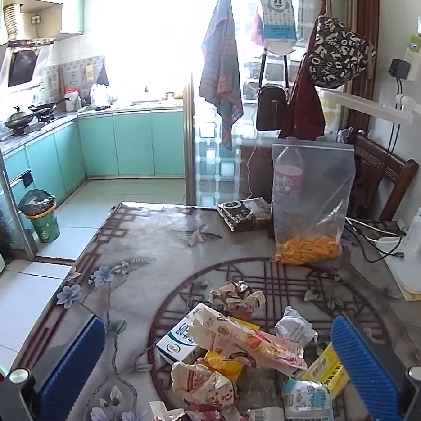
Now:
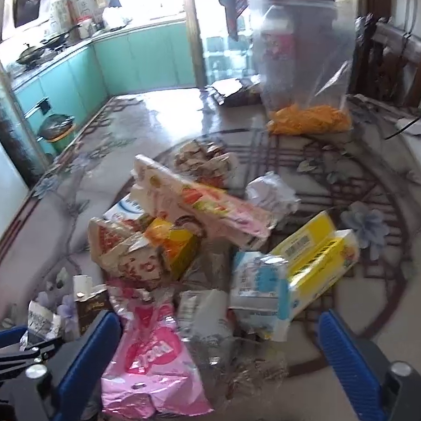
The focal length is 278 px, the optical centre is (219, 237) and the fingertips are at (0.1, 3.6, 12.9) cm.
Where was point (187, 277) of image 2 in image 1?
[247, 398]
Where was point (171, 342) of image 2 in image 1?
out of view
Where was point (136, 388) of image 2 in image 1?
out of view
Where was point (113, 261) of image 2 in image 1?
[202, 395]
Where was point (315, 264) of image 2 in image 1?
[334, 379]
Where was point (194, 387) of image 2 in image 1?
out of view
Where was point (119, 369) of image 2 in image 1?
out of view
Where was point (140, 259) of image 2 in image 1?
[222, 392]
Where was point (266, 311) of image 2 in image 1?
[320, 418]
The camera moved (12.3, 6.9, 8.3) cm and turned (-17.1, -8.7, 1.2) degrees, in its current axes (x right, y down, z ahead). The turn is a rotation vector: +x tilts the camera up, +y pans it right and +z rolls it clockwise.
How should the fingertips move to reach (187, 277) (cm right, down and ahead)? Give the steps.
In image 1: (247, 398)
Lens distortion: large, but it has little effect on this depth
Corrected for the turn = (247, 398) rotated by (17.1, 8.7, -1.2) degrees = (287, 303)
Disparity in x = 287 - 187 = 100 px
Pixels from centre = 287 - 219 = 68 px
Depth = (focal length * move right - pixels from centre * move ahead) / disparity = (278 * 12.3 - 68 * 8.3) / 100 = (3419.4 - 564.4) / 100 = 2855 / 100 = 28.6 cm
Right of the camera = (x - centre x) * depth / focal length = (187 - 219) * 28.6 / 278 = -3.3 cm
Down from the camera = (y - centre y) * depth / focal length = (277 - 237) * 28.6 / 278 = 4.1 cm
Offset = (right, down, depth) - fingertips = (-3.3, 4.1, 28.6) - (0.1, 3.6, 12.9) = (-3.4, 0.5, 15.7) cm
Between the fingers? no
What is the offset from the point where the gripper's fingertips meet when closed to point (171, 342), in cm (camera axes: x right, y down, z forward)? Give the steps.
In image 1: out of view, so can't triangulate
Depth by eye ~ 18.9 cm
Right of the camera ~ -3.5 cm
Down from the camera ~ 7.7 cm
Offset = (right, down, depth) - fingertips = (-3.5, 7.7, 18.9) - (0.1, 3.6, 12.9) = (-3.6, 4.1, 6.0) cm
Between the fingers? no
